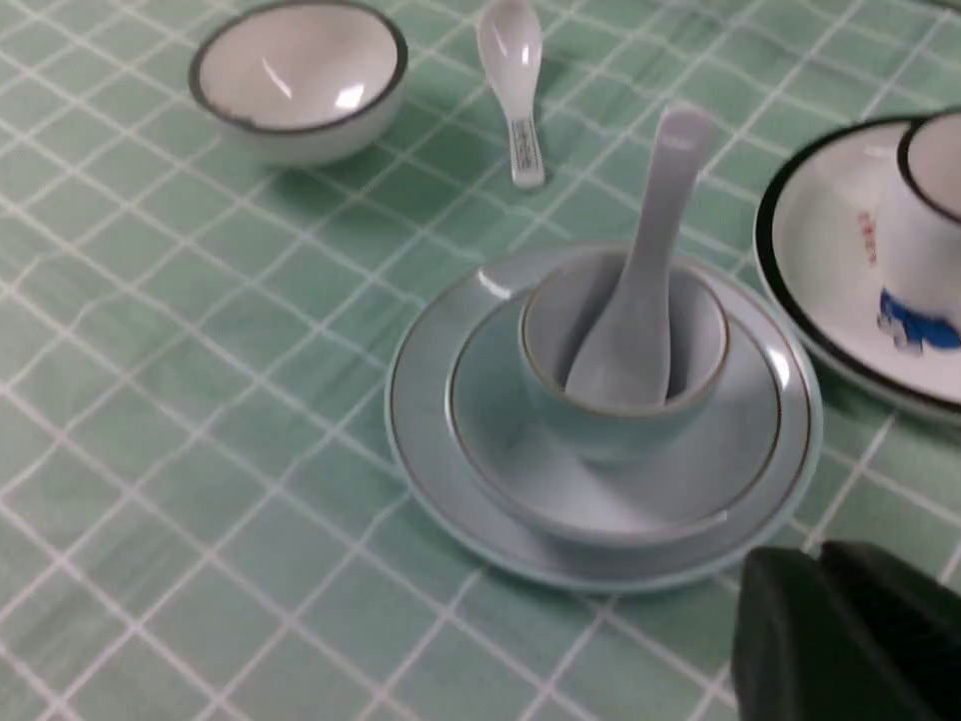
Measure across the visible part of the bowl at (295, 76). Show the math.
Actual span: about 11.1 cm
Opposite edges: (189, 83), (402, 83)
Span in pixels = 402 - 189 = 213 px
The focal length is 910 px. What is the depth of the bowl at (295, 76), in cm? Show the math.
Distance = focal length * actual span / span in pixels = 910 * 11.1 / 213 = 47.4 cm
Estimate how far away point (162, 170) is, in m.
0.510
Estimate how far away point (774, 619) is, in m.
0.093
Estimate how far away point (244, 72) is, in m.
0.493
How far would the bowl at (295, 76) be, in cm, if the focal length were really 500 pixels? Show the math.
Distance = focal length * actual span / span in pixels = 500 * 11.1 / 213 = 26.1 cm
